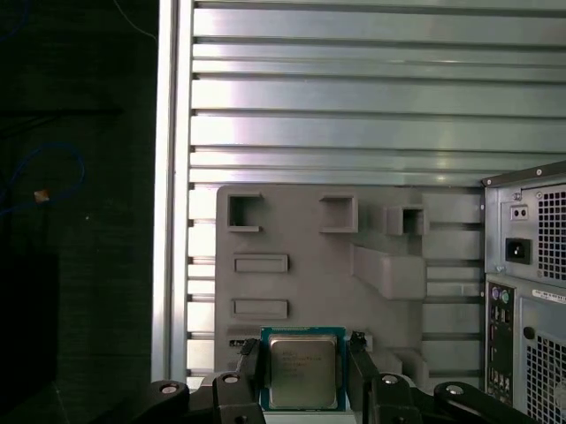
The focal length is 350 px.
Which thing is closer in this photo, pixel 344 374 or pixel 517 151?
pixel 344 374

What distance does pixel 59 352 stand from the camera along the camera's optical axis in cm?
120.8

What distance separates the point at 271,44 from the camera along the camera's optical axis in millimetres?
382

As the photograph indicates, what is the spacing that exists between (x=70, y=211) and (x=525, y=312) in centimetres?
133.0

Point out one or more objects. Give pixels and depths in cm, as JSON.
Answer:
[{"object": "case", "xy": [531, 292], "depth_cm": 30.2}, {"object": "silver slatted aluminium table", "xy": [354, 106], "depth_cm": 38.1}]

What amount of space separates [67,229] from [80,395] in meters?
0.582

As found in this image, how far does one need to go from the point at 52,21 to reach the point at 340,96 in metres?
1.361

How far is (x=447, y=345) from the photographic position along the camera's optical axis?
0.377 m

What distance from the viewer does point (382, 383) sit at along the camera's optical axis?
0.353ft

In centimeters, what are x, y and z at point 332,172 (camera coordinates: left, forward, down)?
(-5.5, 38.0, -4.8)

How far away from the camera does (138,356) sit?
1205 mm

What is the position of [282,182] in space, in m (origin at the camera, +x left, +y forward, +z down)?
(-0.001, 0.379, -0.037)

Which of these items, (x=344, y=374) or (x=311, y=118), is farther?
(x=311, y=118)

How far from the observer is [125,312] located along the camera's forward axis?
120.8cm

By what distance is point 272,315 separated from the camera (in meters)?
0.357

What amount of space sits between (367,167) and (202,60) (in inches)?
8.47

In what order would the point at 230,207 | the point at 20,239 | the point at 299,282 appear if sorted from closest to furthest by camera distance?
the point at 230,207 → the point at 299,282 → the point at 20,239

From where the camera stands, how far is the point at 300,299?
36.8 cm
